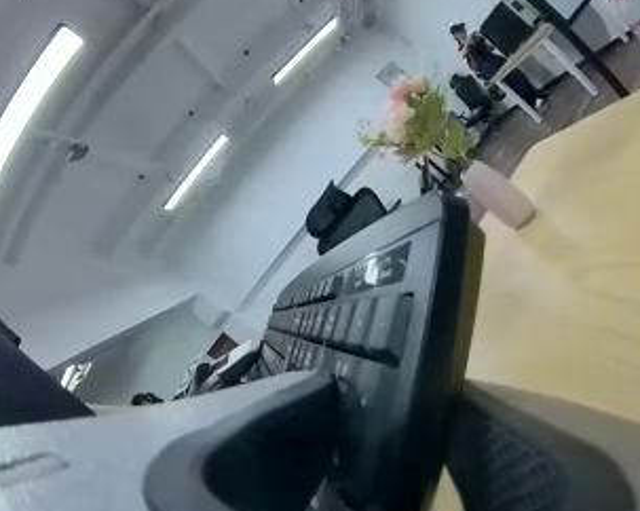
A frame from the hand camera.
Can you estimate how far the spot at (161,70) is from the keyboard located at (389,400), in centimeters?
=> roughly 423.0 cm
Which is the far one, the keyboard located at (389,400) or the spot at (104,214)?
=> the spot at (104,214)
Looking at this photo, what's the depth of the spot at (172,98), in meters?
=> roughly 3.705 m
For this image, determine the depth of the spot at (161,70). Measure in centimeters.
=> roughly 323.4 cm
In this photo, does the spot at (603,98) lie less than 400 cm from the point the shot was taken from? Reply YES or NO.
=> YES
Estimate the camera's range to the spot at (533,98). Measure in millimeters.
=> roughly 3238 mm
